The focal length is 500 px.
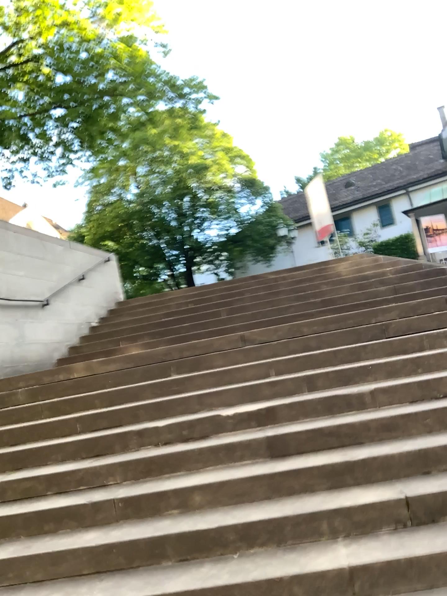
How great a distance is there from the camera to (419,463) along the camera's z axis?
281 cm

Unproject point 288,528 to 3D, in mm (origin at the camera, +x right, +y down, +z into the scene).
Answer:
(338, 1207, 2539)

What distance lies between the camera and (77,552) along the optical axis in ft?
8.81

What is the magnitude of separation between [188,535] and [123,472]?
0.79m

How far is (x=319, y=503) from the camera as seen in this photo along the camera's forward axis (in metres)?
2.65

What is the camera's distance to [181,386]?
430cm

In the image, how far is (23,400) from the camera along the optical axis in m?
4.55

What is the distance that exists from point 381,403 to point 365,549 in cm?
131

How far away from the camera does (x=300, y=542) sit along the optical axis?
2.46 metres

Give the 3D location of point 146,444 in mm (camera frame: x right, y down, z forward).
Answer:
(-541, 1095, 3564)

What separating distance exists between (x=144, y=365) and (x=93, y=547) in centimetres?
225

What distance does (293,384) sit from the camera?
398 centimetres

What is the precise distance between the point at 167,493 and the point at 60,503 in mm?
664

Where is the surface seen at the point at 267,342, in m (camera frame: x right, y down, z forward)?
(0.43, 0.49, 4.78)

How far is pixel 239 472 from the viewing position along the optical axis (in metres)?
3.06

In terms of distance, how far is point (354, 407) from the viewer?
11.5 feet
